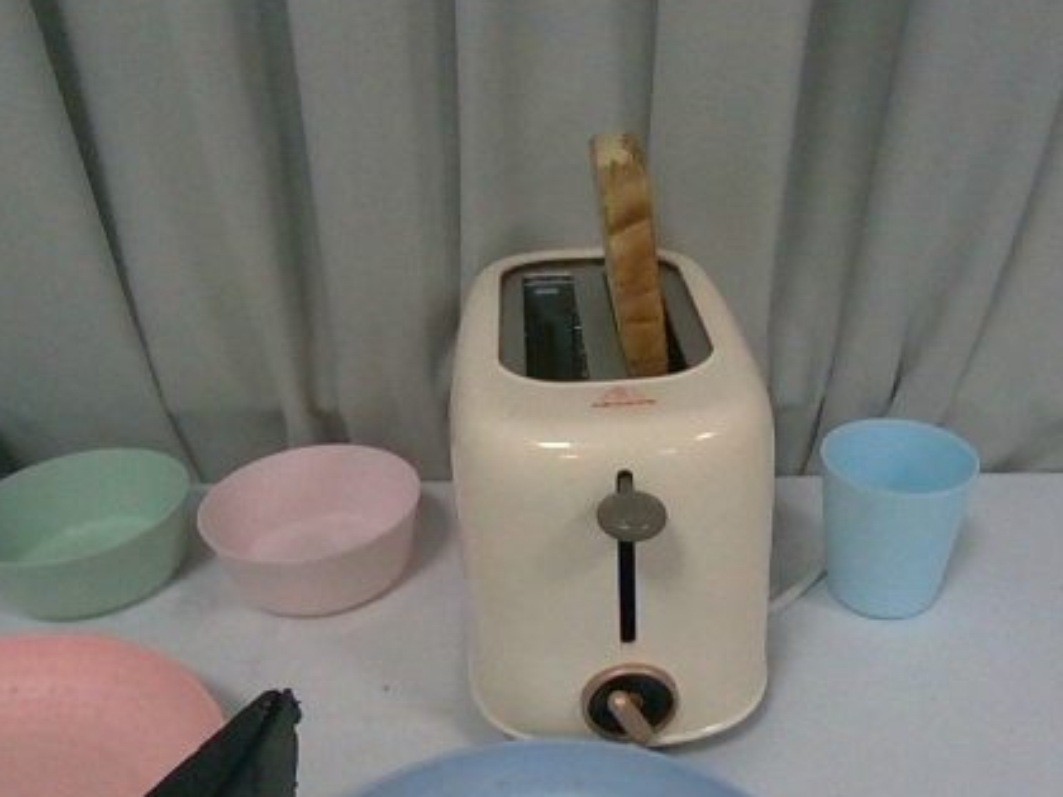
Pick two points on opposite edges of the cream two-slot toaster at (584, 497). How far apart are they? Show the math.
Actual size ≈ 12.4 cm
Opposite edges: (456, 497), (773, 497)
Apparent size = 773 - 456 = 317 px
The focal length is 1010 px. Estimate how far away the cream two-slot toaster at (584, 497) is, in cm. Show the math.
Distance = focal length * actual size / apparent size = 1010 * 12.4 / 317 = 39.5 cm
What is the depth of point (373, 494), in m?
0.601
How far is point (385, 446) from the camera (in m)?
0.620
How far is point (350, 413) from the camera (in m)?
0.604
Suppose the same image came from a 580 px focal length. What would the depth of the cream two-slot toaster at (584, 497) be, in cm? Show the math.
Distance = focal length * actual size / apparent size = 580 * 12.4 / 317 = 22.7 cm
